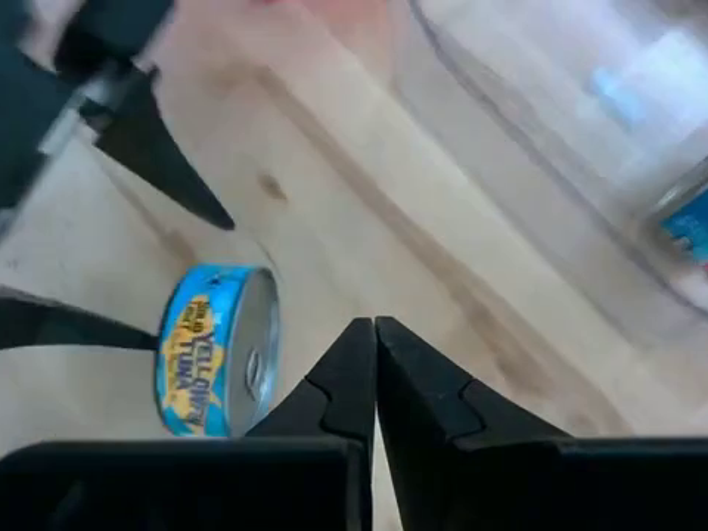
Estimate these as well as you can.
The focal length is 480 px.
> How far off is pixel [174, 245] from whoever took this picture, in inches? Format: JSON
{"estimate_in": 11.3}
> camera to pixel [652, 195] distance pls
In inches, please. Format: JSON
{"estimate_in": 11.0}
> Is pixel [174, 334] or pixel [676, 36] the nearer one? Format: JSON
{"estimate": "pixel [174, 334]"}
